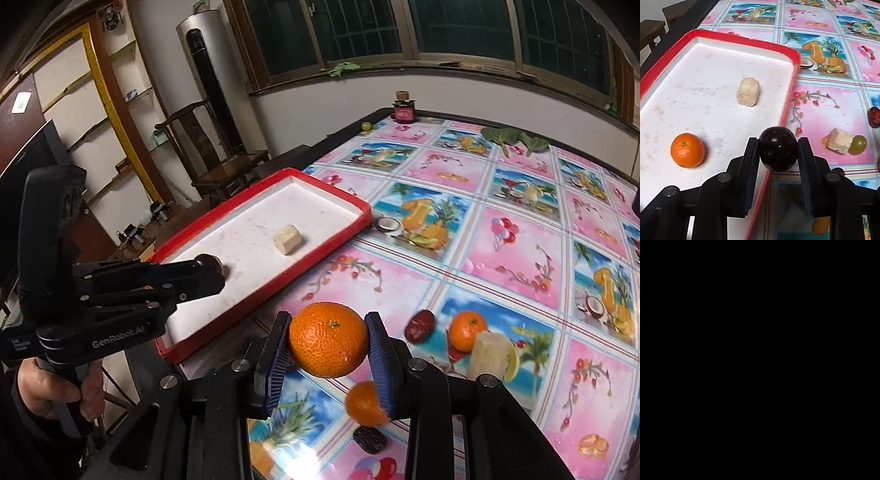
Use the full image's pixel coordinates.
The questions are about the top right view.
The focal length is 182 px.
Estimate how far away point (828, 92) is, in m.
0.27
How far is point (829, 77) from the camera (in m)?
0.30
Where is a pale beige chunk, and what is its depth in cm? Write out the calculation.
Pixel: (748, 92)
Edges: (744, 105), (753, 77)
Size in pixels = √((753 − 744)² + (105 − 77)²) = 29 px
Real size ≈ 3.8 cm
Distance = focal length × real size / size in pixels = 182 × 3.8 / 29 = 23.8 cm
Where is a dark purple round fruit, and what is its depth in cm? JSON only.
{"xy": [778, 149], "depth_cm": 10.8}
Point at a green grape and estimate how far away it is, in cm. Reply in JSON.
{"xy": [858, 145], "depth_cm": 19.4}
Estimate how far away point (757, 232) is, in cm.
14.2
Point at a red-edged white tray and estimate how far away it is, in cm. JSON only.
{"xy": [692, 38], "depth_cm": 30.2}
